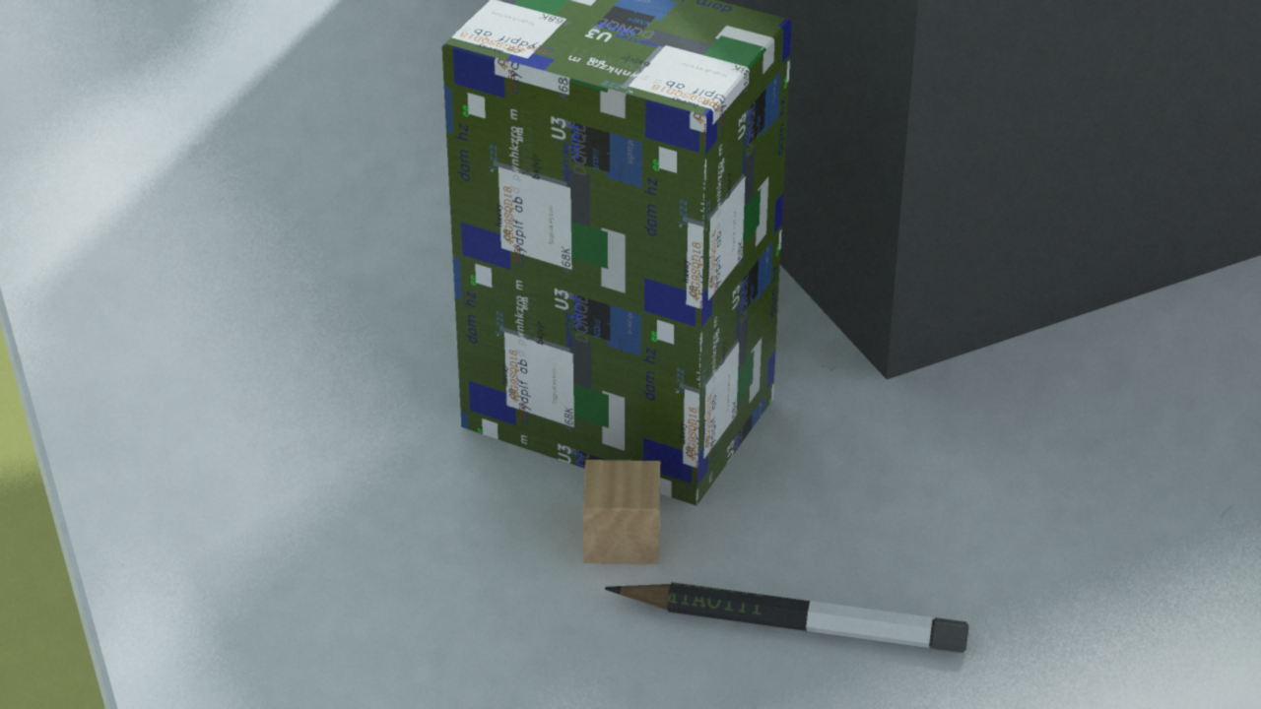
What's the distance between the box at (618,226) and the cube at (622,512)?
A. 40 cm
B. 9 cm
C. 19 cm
B
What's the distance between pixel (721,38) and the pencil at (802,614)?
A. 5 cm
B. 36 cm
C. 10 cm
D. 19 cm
D
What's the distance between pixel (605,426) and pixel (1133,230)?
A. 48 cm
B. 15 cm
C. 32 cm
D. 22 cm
D
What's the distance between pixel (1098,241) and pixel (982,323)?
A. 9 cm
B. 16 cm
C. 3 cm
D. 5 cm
D
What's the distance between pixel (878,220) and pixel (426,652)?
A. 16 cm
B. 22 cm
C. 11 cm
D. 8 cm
B
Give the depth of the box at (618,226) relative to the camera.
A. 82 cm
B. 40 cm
A
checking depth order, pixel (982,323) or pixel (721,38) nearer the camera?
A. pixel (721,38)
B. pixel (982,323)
A
